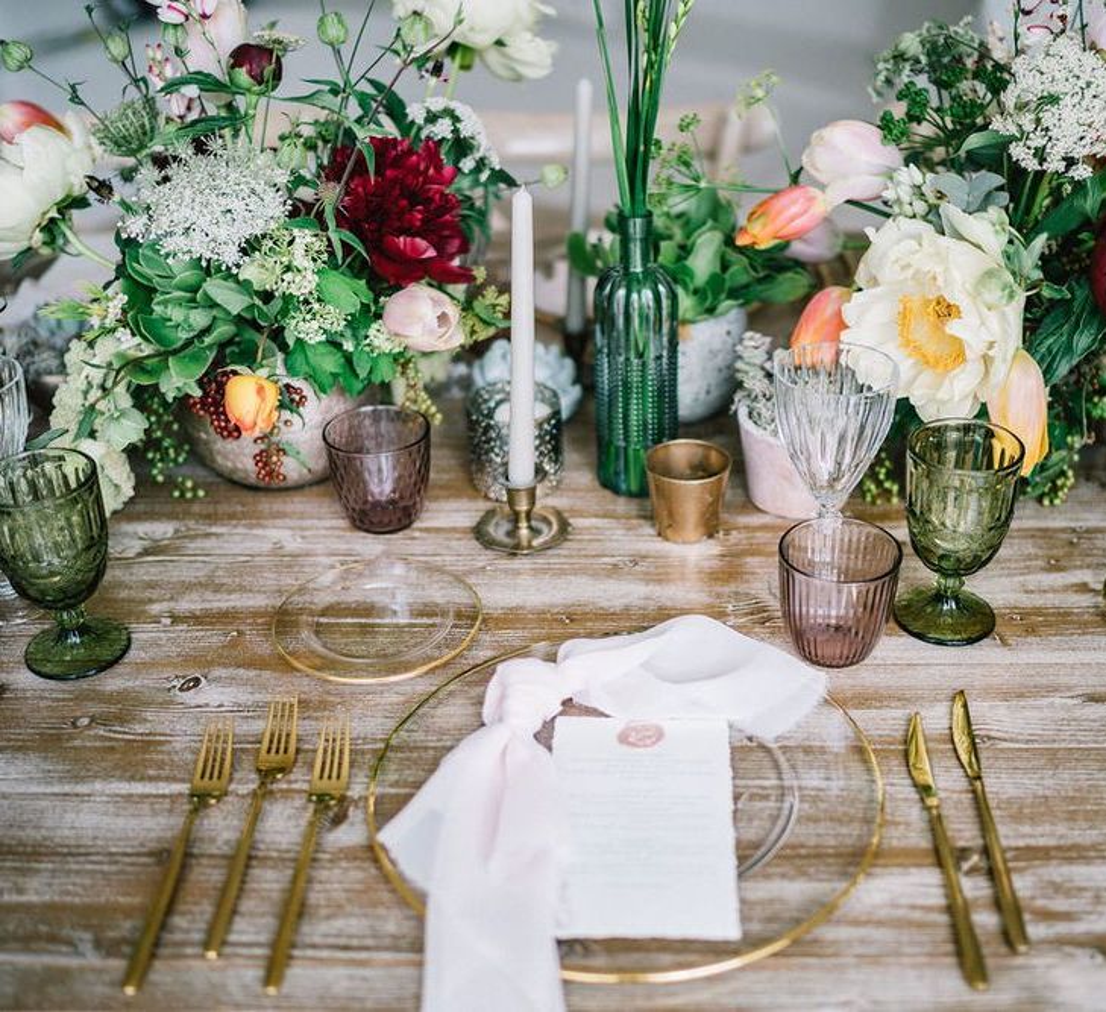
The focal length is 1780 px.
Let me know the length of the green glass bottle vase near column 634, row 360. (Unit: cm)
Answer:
21.8
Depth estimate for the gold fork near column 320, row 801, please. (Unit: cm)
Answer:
112.1
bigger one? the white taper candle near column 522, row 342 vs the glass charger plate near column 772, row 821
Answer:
glass charger plate
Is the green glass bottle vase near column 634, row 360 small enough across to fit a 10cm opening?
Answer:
yep
